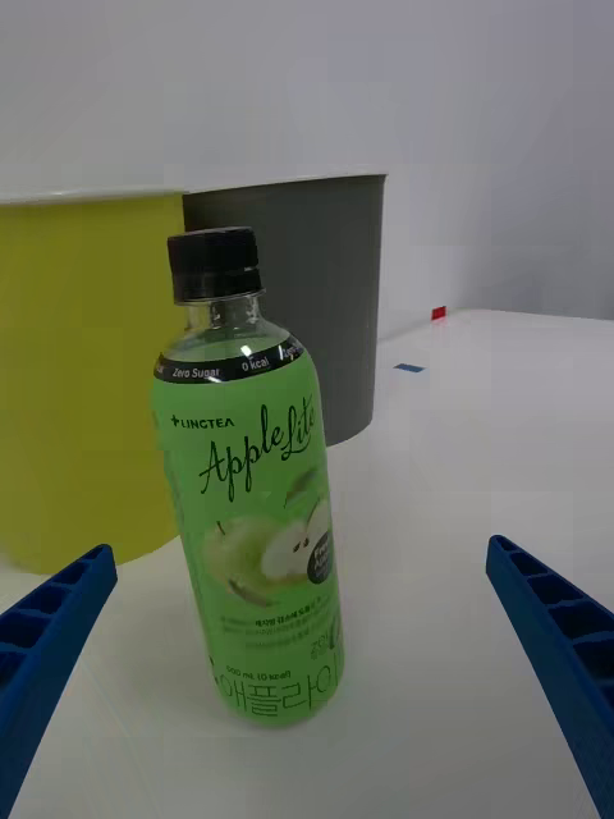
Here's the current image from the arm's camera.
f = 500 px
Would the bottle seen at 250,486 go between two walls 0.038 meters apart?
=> no
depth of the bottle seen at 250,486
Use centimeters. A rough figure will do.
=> About 17 centimeters from the camera.
